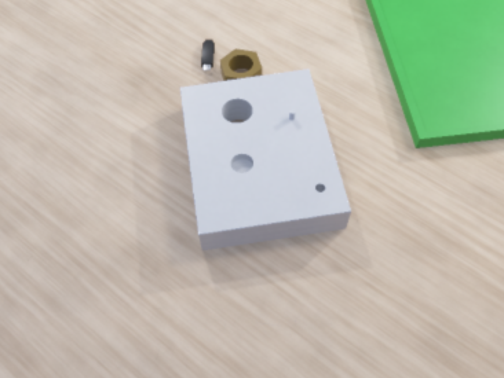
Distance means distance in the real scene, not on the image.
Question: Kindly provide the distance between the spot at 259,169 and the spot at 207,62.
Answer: approximately 6.3 in

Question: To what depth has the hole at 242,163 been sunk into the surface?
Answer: approximately 0.3 in

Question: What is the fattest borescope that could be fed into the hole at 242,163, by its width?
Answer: approximately 0.8 in

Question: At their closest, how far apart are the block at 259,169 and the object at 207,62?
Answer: approximately 1.7 in

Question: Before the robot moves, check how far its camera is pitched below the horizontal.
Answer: approximately 59°

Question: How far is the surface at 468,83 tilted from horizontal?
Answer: approximately 0°

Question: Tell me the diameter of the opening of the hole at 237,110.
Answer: approximately 1.1 in

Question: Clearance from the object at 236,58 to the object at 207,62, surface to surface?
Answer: approximately 0.4 in

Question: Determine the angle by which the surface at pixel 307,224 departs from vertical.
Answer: approximately 1°

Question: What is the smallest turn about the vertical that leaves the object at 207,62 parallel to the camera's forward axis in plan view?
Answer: approximately 2°

